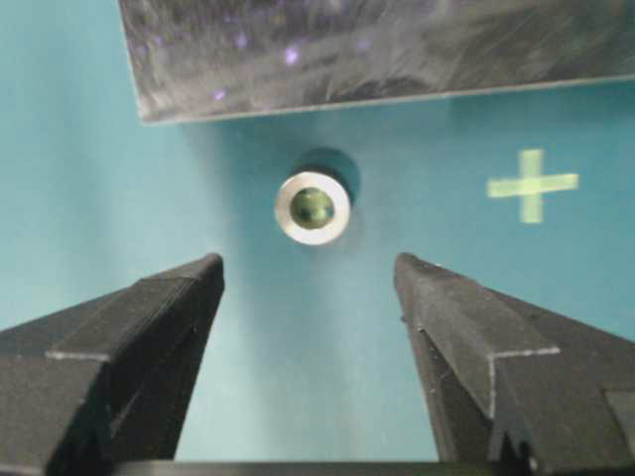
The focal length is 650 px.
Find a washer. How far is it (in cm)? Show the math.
Pixel: (313, 207)
Opposite edges: (277, 196), (348, 219)
Span in pixels = sqrt((348 - 277)^2 + (219 - 196)^2) = 75 px
Actual span: about 2.4 cm
Distance = focal length * actual span / span in pixels = 650 * 2.4 / 75 = 20.8 cm
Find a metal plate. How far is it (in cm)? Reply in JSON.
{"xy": [377, 51], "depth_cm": 17.7}
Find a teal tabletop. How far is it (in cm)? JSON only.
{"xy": [299, 398], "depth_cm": 24.9}
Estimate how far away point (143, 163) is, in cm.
22.1
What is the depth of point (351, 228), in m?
0.222
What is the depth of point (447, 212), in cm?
21.7
